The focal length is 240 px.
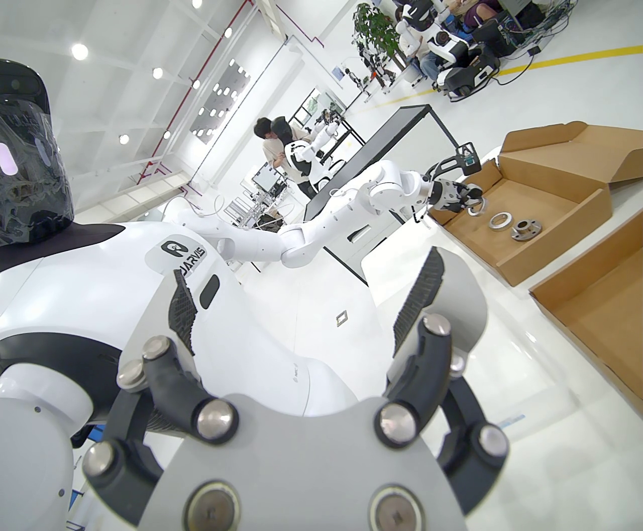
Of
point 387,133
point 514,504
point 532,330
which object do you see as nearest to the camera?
point 514,504

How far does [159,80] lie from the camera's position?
13.549 ft

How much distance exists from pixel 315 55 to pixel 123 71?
321.7cm

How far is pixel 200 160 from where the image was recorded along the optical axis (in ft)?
18.51

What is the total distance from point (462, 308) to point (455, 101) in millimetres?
4098

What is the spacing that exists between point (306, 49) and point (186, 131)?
9.972 ft

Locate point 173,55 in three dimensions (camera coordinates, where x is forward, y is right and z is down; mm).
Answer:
(4003, -2328, -3559)

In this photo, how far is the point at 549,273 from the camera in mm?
402

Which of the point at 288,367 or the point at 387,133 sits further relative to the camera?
the point at 387,133

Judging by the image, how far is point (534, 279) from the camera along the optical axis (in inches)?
16.46

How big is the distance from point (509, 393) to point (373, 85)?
527.7 cm

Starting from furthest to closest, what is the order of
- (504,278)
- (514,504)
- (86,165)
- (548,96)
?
(86,165) → (548,96) → (504,278) → (514,504)

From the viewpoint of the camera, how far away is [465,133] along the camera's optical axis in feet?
7.71

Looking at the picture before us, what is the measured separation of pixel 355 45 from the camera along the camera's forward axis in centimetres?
402.8

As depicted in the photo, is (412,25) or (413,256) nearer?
(413,256)

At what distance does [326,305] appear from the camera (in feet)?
7.88

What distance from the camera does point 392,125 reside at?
3.468ft

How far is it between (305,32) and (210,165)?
3.25m

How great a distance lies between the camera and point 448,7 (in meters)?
2.25

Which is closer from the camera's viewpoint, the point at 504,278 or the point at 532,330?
the point at 532,330

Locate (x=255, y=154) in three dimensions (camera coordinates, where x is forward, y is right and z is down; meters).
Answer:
(5.357, -1.175, -2.328)

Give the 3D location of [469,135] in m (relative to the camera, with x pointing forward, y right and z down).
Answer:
(2.256, 1.607, -1.227)

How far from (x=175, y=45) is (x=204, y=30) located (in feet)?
2.02
